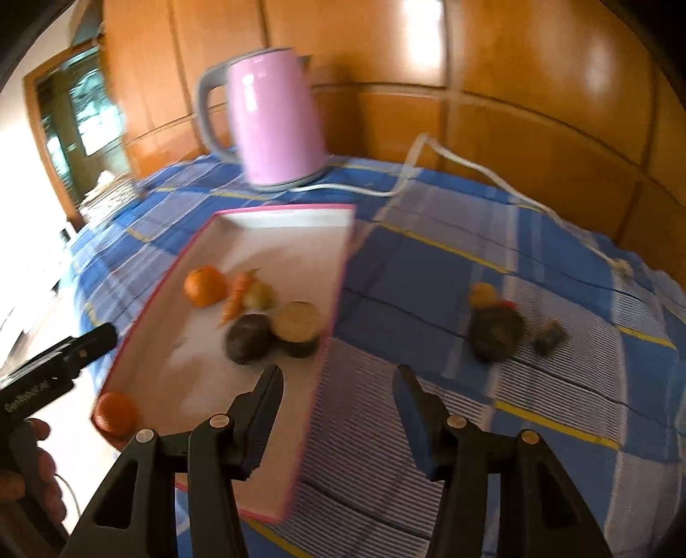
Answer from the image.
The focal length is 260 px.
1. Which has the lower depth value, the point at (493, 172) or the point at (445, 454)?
the point at (445, 454)
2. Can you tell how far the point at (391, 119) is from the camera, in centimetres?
roughly 39 centimeters
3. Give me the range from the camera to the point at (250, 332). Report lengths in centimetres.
roughly 18 centimeters
